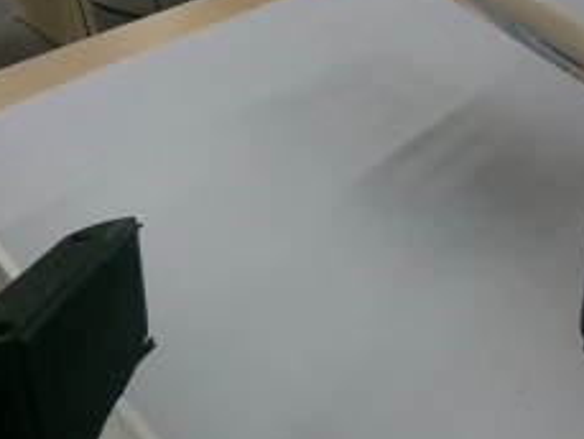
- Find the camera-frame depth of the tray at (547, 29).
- 0.211 m.
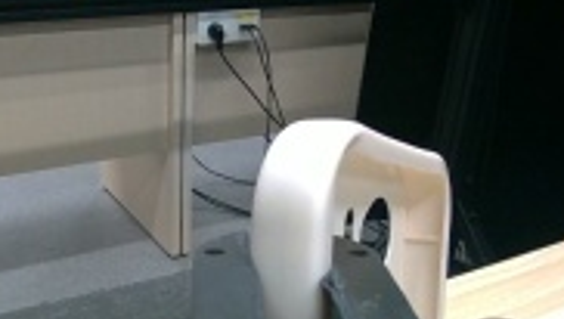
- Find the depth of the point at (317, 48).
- 1.841 m.
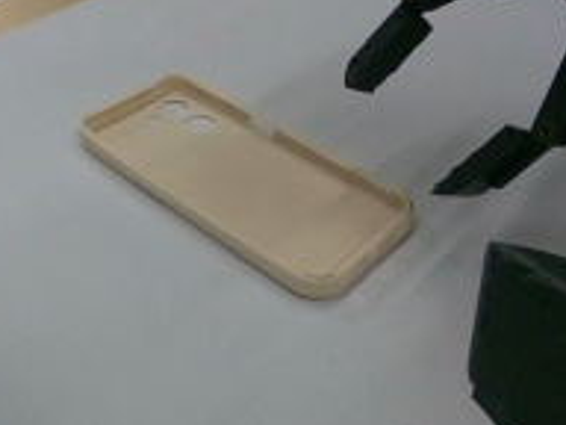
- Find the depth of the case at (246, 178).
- 0.334 m.
